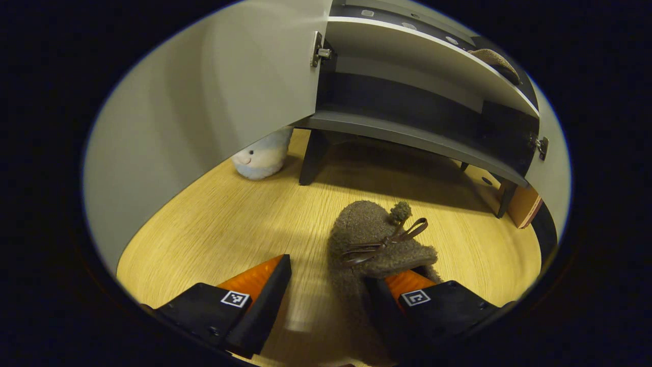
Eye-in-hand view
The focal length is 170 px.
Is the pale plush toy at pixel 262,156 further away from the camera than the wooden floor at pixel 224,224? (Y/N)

Y.

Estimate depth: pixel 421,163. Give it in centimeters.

Estimated at 40.5 cm.

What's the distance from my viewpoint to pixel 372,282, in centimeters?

Somewhere near 10.2 cm.

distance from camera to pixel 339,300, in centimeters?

12.4 cm or so.

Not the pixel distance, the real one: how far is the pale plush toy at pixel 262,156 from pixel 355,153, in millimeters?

About 247 mm, straight-line.

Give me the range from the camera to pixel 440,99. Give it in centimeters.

Around 35.6 cm.

